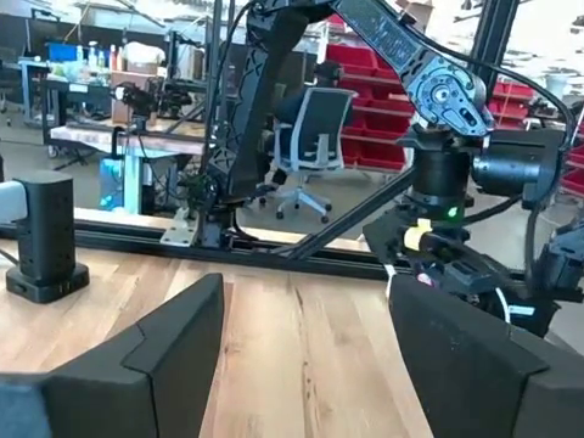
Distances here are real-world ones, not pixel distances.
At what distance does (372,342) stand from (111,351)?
46.0 cm

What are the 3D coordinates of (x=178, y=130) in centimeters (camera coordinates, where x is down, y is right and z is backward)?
(-50.0, -64.7, -220.0)

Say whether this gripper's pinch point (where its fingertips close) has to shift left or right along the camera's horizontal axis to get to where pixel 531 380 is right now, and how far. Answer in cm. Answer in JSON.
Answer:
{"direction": "right", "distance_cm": 3.1}

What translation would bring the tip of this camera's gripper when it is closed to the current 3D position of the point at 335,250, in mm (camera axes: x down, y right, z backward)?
(34, 70, -582)

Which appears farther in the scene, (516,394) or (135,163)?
(135,163)

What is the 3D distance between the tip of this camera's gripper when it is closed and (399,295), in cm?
2.6

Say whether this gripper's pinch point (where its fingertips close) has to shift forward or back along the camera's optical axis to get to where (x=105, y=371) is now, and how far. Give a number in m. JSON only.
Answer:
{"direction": "back", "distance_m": 0.054}

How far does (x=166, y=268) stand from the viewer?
584 mm

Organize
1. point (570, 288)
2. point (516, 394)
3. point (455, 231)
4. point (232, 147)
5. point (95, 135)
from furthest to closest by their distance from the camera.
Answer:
point (95, 135) > point (570, 288) > point (232, 147) > point (455, 231) > point (516, 394)

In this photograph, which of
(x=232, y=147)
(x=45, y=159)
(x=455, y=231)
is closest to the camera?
(x=455, y=231)

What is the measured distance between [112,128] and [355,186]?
8.227 feet

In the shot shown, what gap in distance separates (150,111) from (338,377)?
2.005m

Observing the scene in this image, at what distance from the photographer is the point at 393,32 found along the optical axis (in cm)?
42.9

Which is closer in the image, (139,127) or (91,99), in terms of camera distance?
(139,127)

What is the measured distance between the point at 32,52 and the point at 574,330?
5194 mm

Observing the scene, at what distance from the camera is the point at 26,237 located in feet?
1.465

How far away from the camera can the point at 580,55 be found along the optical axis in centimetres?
424.1

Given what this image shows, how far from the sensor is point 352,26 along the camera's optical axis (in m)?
0.452

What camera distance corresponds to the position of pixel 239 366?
40.6cm

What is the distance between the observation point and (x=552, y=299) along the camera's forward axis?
2.222ft

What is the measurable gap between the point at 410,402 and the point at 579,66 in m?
5.143

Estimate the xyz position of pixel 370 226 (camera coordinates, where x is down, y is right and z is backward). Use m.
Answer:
(0.009, 0.087, -0.450)

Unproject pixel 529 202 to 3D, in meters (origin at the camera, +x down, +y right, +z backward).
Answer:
(-0.015, 0.219, -0.377)

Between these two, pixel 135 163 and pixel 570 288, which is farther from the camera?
pixel 135 163

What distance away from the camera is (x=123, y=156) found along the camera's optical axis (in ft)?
6.543

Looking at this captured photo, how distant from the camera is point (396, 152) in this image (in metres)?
4.010

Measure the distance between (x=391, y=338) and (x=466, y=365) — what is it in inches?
17.88
